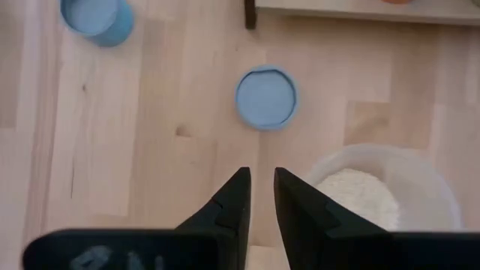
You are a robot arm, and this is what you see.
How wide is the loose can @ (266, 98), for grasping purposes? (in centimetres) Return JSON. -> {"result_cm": 6.2}
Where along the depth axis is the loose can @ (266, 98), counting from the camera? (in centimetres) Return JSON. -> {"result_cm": 24.4}
